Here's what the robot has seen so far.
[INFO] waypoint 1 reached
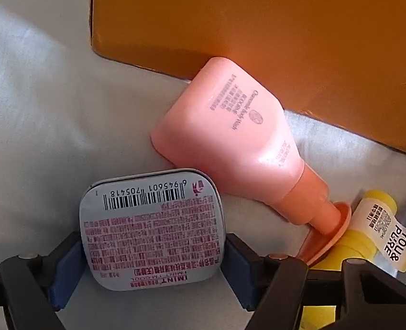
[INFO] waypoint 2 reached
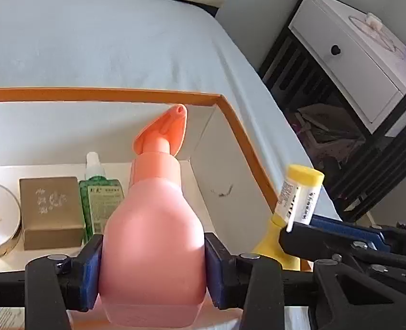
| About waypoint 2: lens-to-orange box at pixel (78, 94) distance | 12.2 in. |
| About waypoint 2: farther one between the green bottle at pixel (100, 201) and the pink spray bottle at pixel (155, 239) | The green bottle. |
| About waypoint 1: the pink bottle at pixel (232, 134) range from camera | 5.3 in. |
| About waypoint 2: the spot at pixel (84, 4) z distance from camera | 24.5 in. |
